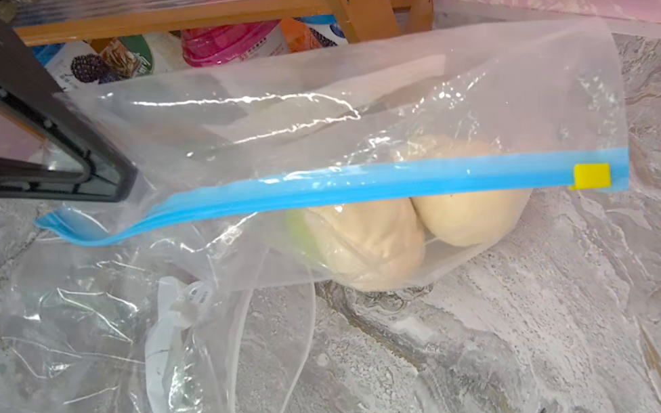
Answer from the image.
1. Tell me how far into the scene the blue zip strip at 368,185 sits, measured from the camera.
(a) 35.1 cm
(b) 17.8 cm
(c) 12.7 cm
(d) 25.0 cm
(b)
2. Tell me how far into the scene pixel 118,133 sits, measured from the camera.
(a) 15.0 cm
(b) 22.4 cm
(c) 10.1 cm
(b)
3. Tell me how far into the scene pixel 487,380 sits, measured from the camera.
(a) 33.0 cm
(b) 59.6 cm
(c) 18.2 cm
(a)
4. Tell me how far into the scene pixel 225,309 sits, measured from the camera.
(a) 101.0 cm
(b) 47.3 cm
(b)
5. Tell me how far into the scene pixel 645,149 sits, measured from the camera.
(a) 138.8 cm
(b) 17.5 cm
(c) 69.6 cm
(d) 34.9 cm
(d)
